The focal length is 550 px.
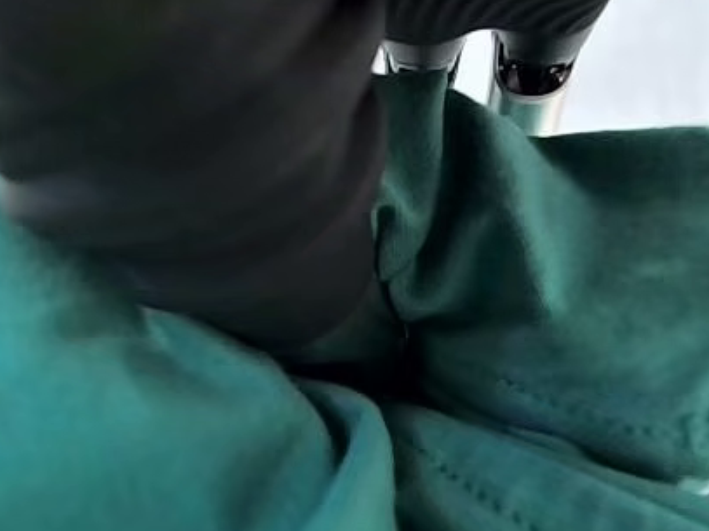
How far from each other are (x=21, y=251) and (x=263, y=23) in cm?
5.8

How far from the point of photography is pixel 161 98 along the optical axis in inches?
2.80

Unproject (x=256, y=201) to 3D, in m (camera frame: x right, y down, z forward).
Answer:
(-0.014, -0.009, 0.083)

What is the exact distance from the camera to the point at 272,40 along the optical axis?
72 mm

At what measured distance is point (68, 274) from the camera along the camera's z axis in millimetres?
94

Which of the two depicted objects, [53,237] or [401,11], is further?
[401,11]

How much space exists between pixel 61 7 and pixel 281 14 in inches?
0.94

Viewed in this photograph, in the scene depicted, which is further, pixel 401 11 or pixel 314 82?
pixel 401 11

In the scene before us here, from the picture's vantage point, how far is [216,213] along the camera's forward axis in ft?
0.272

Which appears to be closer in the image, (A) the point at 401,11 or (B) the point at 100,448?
(B) the point at 100,448

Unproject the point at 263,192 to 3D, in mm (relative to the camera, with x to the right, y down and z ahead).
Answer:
(-13, -10, 83)

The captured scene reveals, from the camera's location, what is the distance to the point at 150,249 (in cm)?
8.9

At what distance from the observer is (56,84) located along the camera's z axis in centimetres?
7.0

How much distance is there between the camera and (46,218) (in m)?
0.088

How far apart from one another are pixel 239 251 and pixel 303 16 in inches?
1.36

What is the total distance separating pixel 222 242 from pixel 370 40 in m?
0.036

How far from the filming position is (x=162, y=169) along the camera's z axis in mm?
79

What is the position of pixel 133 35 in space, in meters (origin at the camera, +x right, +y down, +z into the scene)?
(-0.025, -0.025, 0.066)

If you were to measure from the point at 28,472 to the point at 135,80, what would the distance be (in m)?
0.060

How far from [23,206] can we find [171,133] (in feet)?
0.101

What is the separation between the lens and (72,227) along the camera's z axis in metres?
0.088
